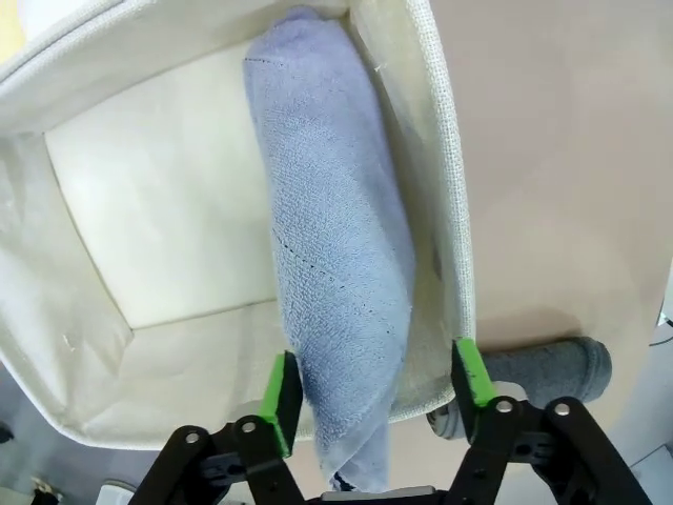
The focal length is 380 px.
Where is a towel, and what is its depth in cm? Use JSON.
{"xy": [344, 260], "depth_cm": 15.8}
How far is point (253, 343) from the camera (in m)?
0.271
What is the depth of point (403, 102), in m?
0.165
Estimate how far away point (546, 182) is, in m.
0.279
